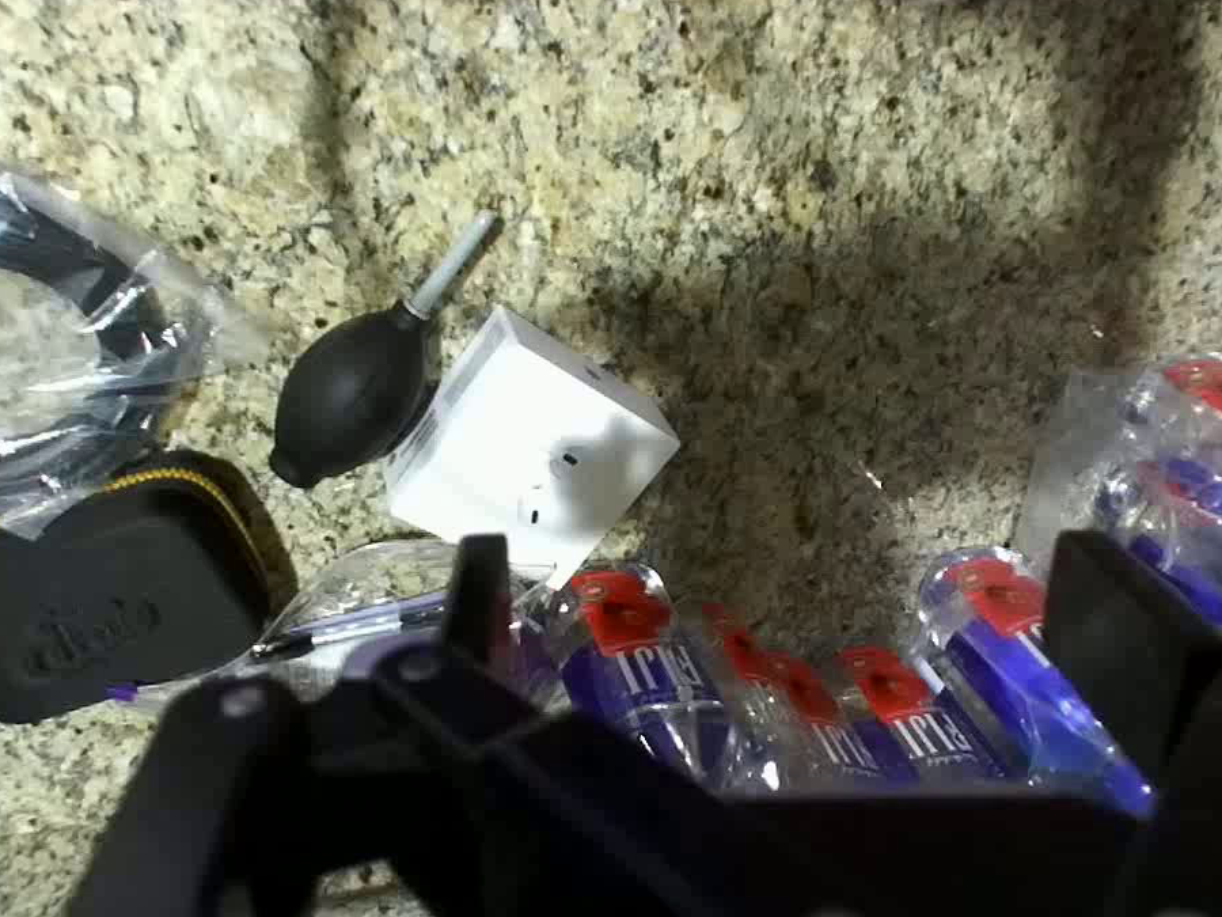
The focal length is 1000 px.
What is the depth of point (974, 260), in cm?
52.5
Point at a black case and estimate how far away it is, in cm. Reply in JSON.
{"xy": [88, 610], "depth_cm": 42.2}
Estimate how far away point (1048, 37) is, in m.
0.47
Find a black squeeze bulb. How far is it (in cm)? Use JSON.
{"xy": [355, 382], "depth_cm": 41.6}
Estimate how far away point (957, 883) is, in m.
0.09
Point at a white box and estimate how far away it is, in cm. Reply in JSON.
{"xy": [542, 443], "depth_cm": 45.3}
